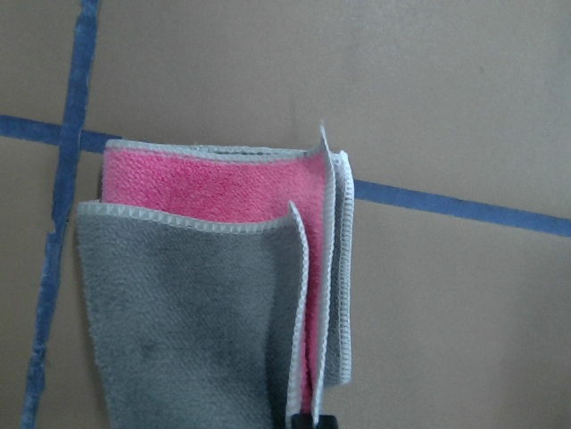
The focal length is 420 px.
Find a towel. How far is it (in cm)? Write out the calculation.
Pixel: (197, 301)
Edges: (88, 315), (303, 315)
Apparent size = 303 - 88 = 215 px
Real size: about 10.7 cm
Depth = focal length * real size / apparent size = 420 * 10.7 / 215 = 20.9 cm
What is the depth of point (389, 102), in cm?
22.3
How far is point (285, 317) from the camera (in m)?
0.201
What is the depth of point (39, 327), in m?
0.209
